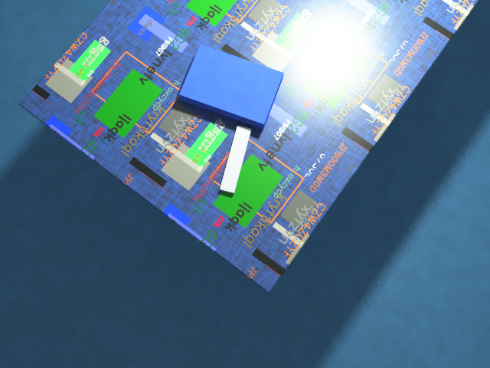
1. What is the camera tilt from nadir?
12 deg
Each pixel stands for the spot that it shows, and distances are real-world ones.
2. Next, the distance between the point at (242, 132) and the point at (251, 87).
4 inches
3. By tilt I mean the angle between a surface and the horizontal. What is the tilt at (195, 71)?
0 deg
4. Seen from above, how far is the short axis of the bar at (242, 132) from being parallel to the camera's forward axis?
75 deg
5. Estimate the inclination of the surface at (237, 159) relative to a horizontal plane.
1 deg
